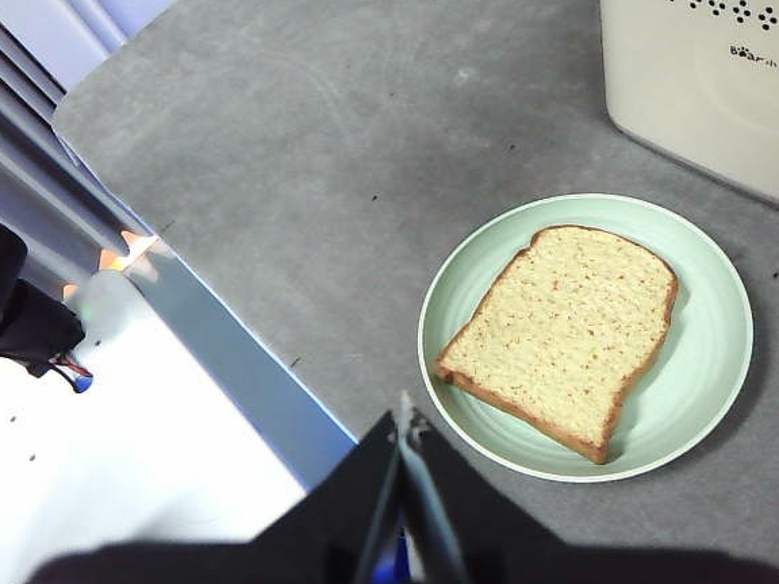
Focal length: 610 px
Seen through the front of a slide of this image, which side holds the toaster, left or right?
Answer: right
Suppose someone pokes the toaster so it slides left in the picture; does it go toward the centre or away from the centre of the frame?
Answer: toward the centre
